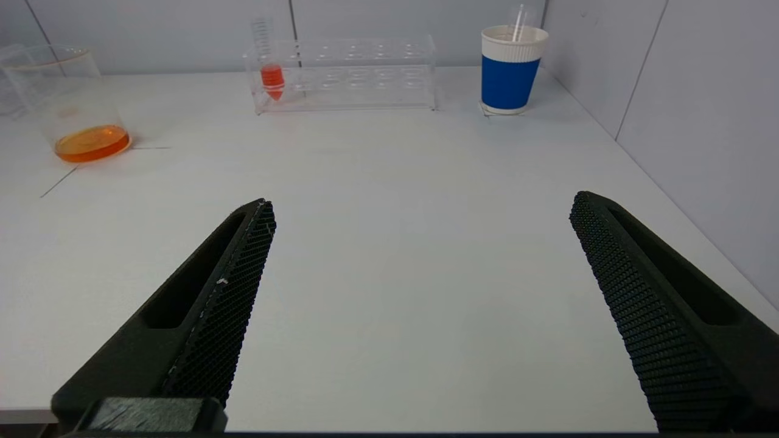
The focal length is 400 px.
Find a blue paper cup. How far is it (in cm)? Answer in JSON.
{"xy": [509, 56], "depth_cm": 45.0}
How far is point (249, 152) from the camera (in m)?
0.44
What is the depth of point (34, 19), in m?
0.61
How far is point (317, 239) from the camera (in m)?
0.33
